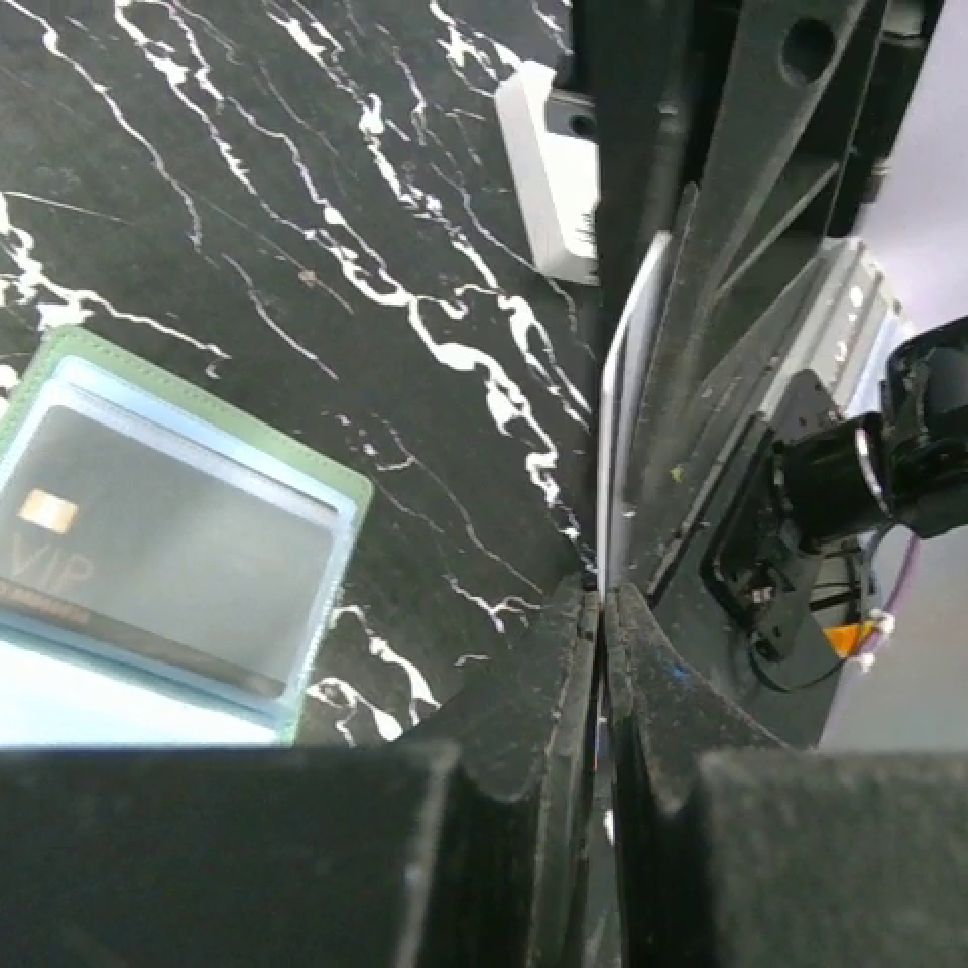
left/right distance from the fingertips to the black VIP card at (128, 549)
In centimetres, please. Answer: 12.6 centimeters to the left
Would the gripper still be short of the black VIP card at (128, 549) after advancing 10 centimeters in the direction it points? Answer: nope
